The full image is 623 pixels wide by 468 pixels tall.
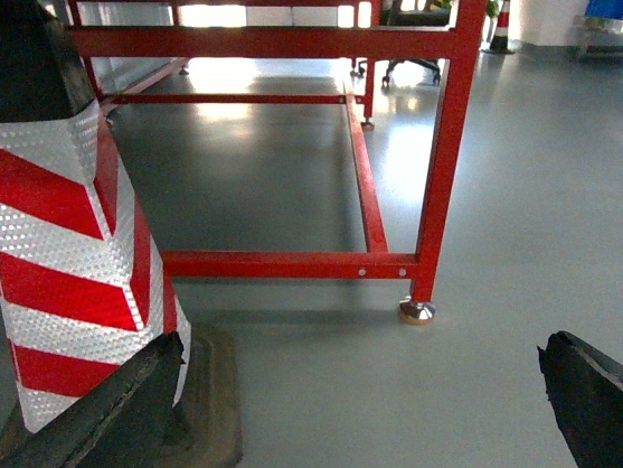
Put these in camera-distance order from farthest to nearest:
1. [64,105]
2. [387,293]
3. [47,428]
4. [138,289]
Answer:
[387,293]
[138,289]
[64,105]
[47,428]

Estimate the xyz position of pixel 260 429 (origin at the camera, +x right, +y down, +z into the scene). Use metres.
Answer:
(-0.083, 0.317, 0.718)

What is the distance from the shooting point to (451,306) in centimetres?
99.1

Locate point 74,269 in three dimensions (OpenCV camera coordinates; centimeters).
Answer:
(-27.7, 4.1, 52.6)

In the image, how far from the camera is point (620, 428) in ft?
0.25

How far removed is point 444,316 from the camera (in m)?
0.96

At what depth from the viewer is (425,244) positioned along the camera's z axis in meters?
0.85

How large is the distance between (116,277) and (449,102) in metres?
0.54

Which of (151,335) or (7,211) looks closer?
(7,211)

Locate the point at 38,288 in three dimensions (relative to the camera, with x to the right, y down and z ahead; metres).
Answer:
(-0.321, 0.064, 0.528)

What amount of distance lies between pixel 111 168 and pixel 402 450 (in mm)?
586

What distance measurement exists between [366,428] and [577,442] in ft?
2.27

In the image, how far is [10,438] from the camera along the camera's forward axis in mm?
685

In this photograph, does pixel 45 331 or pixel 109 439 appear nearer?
pixel 109 439

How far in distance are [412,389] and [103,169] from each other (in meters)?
0.61

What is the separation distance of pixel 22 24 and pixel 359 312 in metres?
0.76

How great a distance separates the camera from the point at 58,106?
0.47 m

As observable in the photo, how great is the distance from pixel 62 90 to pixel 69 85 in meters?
0.02

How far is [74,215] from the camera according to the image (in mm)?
502

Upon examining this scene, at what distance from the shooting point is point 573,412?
8.9cm

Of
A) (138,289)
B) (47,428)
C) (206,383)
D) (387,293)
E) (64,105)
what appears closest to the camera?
(47,428)

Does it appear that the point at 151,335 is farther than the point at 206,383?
No

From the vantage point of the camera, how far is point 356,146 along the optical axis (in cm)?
148.9
